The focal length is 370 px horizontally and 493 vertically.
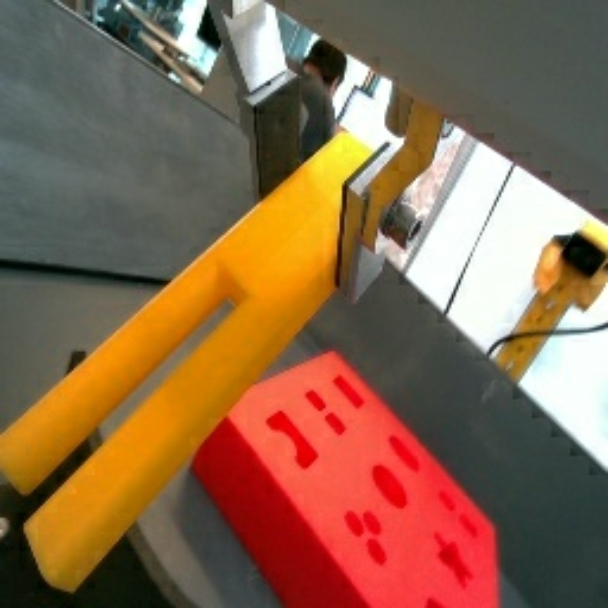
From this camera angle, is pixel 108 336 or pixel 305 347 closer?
pixel 108 336

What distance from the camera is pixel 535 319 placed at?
50.9 cm

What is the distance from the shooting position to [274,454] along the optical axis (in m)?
0.265

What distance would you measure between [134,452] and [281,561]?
0.184 meters

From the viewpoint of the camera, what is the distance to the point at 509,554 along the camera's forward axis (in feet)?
1.460

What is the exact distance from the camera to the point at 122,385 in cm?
11.3

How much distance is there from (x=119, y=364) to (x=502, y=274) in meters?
0.599

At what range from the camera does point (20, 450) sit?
0.330 ft

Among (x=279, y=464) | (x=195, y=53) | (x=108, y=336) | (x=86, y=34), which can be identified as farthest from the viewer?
(x=195, y=53)

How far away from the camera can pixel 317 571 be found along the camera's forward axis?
0.778 feet

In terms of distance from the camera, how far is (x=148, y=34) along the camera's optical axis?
3.459 meters

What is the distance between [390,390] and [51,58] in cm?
49.4

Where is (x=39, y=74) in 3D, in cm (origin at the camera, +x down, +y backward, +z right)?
(-16.2, -34.6, -24.3)

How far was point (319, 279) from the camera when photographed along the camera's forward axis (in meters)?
0.125

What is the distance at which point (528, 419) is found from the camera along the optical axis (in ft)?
1.512

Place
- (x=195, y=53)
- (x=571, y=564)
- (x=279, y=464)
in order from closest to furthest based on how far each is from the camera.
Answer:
(x=279, y=464)
(x=571, y=564)
(x=195, y=53)

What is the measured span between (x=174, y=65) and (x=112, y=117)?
335.4 centimetres

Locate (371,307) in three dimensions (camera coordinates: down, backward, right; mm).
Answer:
(4, -561, 113)

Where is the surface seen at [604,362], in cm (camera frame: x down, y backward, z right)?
(6.2, -52.1, 43.7)

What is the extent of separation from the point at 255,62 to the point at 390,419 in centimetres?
36.7

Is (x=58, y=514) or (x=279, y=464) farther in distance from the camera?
(x=279, y=464)

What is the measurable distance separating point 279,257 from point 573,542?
49.1 centimetres
